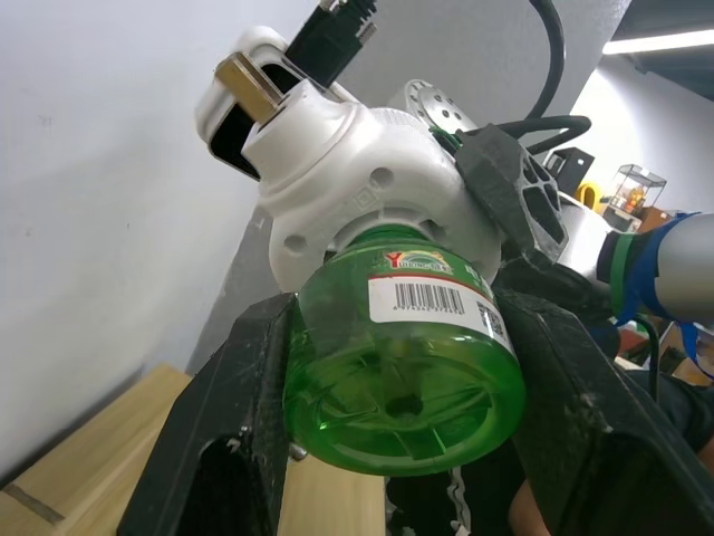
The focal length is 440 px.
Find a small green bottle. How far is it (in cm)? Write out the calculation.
Position in the image: (405, 380)
Opposite edges: (292, 338), (517, 366)
Apparent size = √((517 − 292)² + (366 − 338)²) = 227 px
True size ≈ 3.8 cm
Depth = focal length × true size / apparent size = 440 × 3.8 / 227 = 7.4 cm
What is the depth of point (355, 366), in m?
0.070
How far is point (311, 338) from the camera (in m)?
0.074
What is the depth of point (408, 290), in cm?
7.4
